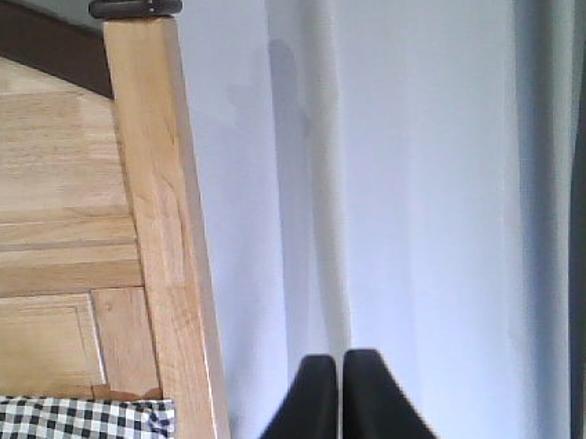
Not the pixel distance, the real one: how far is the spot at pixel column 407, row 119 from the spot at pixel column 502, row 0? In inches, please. roughly 6.9 in
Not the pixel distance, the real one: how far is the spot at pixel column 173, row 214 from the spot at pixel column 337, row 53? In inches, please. roughly 10.3 in
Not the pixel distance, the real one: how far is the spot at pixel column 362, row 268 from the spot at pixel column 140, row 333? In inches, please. roughly 11.0 in
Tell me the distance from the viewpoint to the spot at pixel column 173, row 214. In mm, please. The spot at pixel column 173, row 214 sits about 770 mm away.
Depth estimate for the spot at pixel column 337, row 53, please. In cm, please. It's roughly 78.6 cm from the lens.
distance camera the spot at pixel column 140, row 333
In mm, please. 827 mm, roughly.
